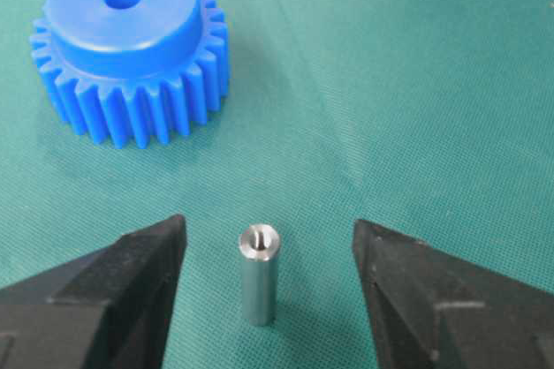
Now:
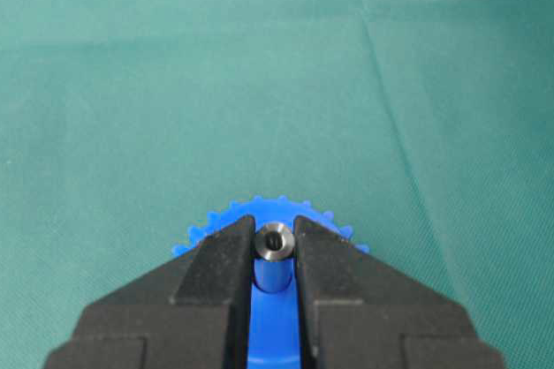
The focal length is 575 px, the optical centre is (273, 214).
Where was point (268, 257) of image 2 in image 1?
moved
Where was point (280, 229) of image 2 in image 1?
moved
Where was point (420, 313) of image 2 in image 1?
on the gripper
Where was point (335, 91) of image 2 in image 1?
out of view
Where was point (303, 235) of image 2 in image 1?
on the gripper
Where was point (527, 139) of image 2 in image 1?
out of view
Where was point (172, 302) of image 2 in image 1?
on the gripper
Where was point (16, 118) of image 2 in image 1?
out of view
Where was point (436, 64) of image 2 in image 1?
out of view
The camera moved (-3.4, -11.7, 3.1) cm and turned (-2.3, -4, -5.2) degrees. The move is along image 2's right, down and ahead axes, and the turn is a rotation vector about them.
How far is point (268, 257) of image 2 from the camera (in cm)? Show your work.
Match in image 1: it moved, so can't triangulate
Depth by eye ~ 13.7 cm
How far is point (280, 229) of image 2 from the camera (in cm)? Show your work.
Match in image 1: it moved, so can't triangulate
Depth by eye ~ 14.1 cm
